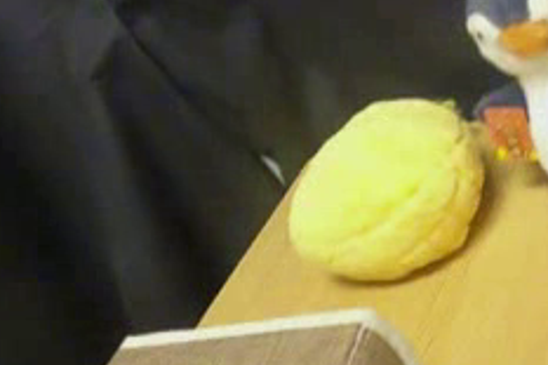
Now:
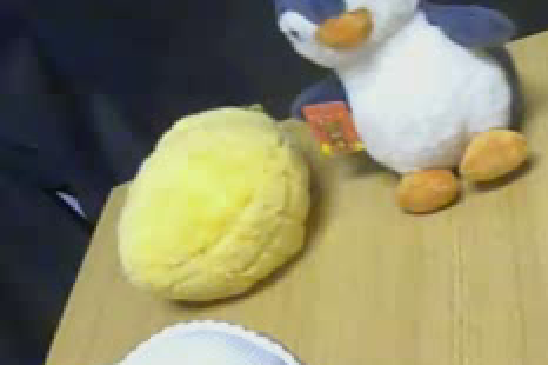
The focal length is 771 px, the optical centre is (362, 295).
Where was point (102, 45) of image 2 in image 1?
[328, 21]
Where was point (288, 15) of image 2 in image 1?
[475, 17]
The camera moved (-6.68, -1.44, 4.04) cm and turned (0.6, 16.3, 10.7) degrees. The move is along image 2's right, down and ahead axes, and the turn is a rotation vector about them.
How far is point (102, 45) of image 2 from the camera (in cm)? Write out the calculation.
Match in image 1: (328, 21)
Lens distortion: too large to triangulate
Depth by eye ≈ 83.3 cm
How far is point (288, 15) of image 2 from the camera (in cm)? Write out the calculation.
Match in image 1: (475, 17)
Lens distortion: too large to triangulate
Depth by eye ≈ 48.8 cm
